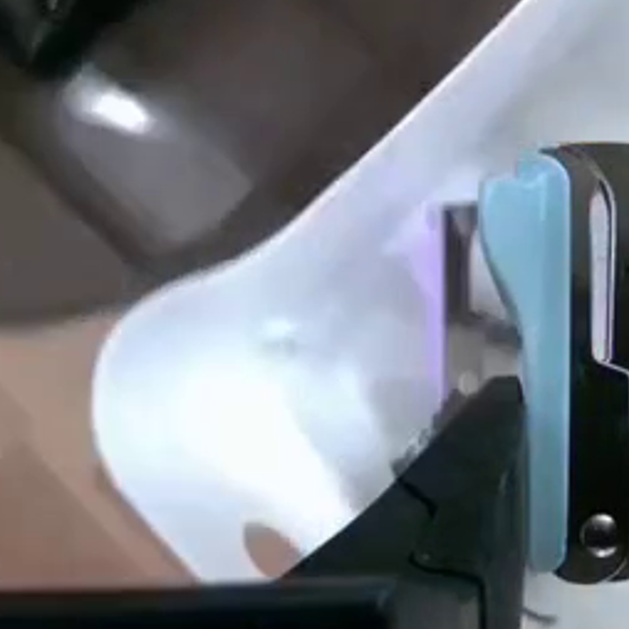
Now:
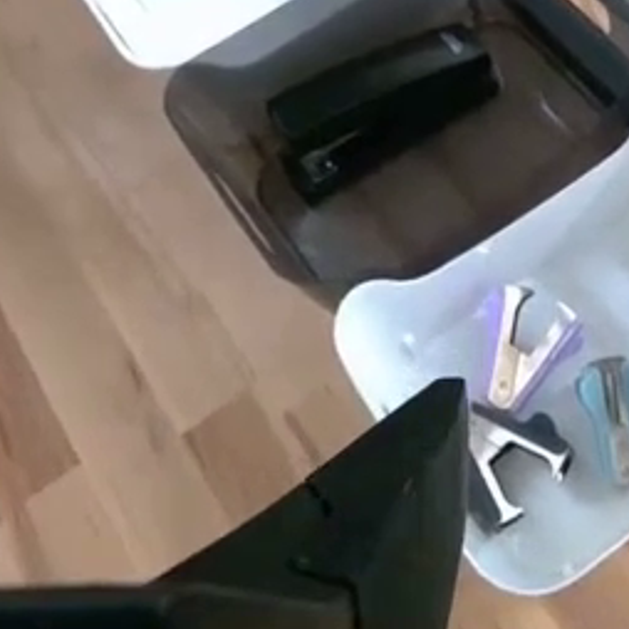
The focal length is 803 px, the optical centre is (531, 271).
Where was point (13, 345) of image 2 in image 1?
out of view
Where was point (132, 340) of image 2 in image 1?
out of view
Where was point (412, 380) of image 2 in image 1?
[302, 385]
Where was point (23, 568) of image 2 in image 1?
out of view
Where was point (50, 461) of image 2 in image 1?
out of view
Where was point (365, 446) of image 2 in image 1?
on the gripper
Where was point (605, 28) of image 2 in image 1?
out of view
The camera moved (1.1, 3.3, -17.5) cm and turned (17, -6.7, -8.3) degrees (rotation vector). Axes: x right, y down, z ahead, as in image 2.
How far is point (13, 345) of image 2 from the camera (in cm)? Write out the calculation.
In image 1: out of view, so can't triangulate
Depth by eye ≈ 40.4 cm
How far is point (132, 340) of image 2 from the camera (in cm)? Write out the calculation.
In image 1: out of view, so can't triangulate
Depth by eye ≈ 40.2 cm
